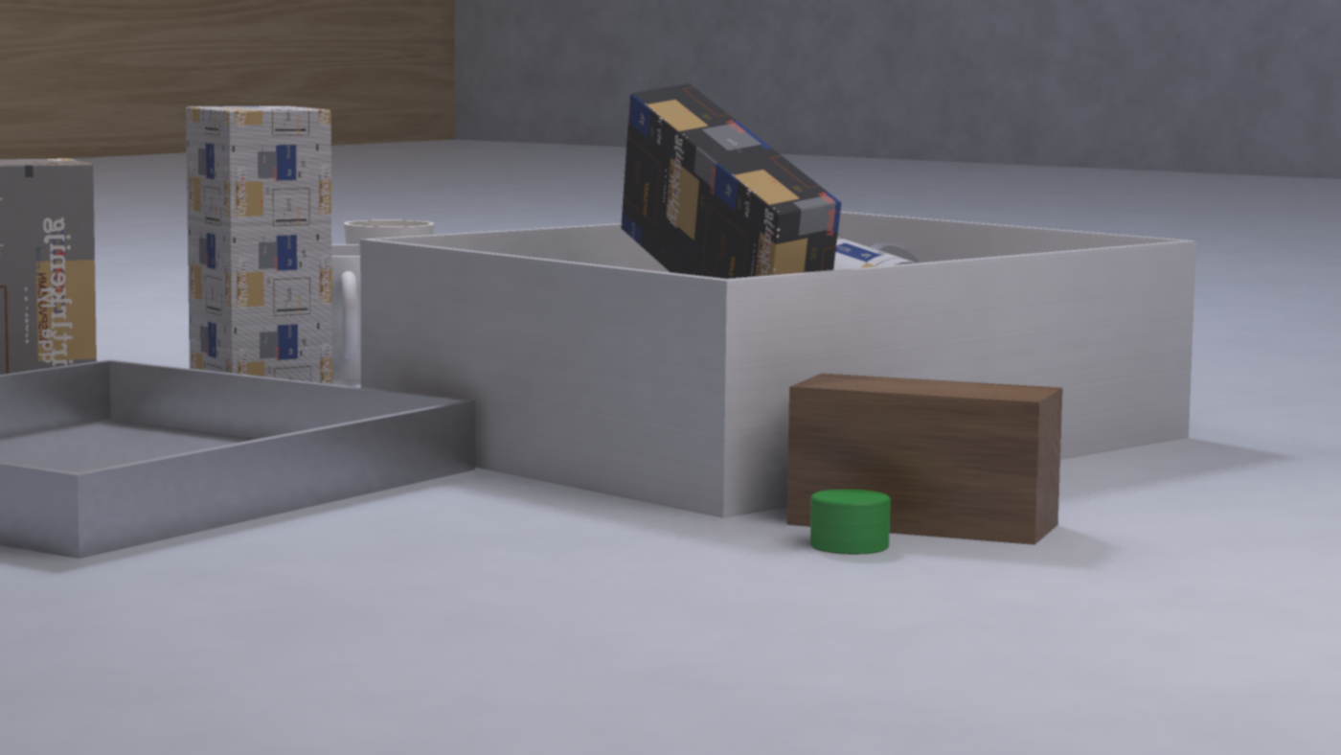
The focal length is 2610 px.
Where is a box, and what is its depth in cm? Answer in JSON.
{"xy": [260, 240], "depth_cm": 167.0}
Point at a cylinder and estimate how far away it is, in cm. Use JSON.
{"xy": [850, 521], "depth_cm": 122.4}
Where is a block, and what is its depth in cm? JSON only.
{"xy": [930, 453], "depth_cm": 126.7}
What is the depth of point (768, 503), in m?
1.335
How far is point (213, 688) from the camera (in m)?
0.970
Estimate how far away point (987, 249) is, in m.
1.683
